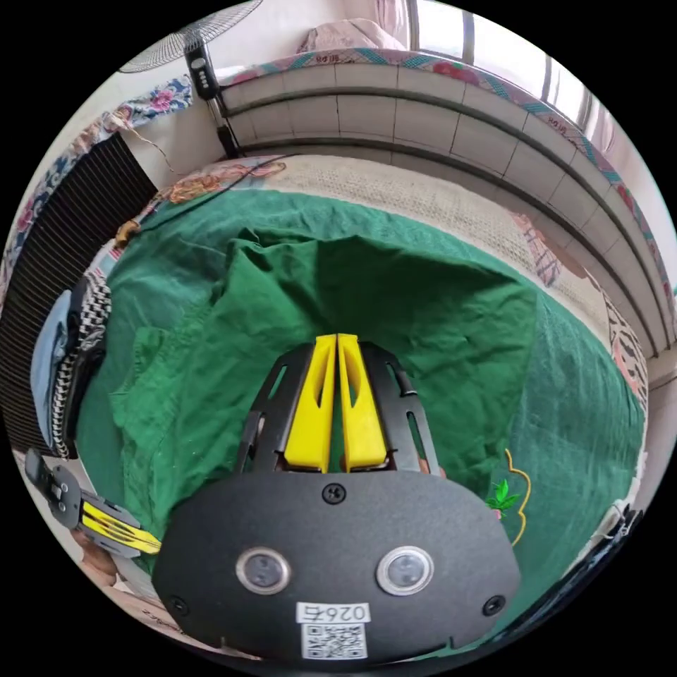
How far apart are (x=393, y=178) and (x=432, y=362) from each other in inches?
19.12

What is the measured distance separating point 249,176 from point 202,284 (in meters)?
0.373

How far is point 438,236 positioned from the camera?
256 millimetres

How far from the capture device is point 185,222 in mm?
353

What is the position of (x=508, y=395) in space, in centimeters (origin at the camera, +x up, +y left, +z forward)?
(-6.3, -20.4, 18.8)

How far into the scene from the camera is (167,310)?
0.968 feet

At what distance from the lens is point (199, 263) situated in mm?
318

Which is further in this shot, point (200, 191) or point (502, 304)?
point (200, 191)

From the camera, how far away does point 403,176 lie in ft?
1.327

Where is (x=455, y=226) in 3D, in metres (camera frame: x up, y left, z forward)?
(0.259, -0.249, 0.351)

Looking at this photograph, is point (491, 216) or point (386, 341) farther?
point (491, 216)

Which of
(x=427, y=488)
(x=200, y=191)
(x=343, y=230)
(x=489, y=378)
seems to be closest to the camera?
(x=427, y=488)

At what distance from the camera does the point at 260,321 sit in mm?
210

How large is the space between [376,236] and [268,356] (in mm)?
218

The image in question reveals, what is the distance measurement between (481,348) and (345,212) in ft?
0.927

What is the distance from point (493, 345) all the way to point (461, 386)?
0.069m

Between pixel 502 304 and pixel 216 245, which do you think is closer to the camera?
pixel 502 304

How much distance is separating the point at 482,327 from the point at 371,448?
0.229m

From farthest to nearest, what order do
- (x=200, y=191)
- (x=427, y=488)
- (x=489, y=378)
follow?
1. (x=200, y=191)
2. (x=489, y=378)
3. (x=427, y=488)

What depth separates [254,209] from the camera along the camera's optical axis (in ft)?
1.042

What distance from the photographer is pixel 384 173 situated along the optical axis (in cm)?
40.9

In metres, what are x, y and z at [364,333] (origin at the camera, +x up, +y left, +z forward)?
(0.012, -0.025, 0.221)

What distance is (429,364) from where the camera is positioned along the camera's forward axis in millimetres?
212
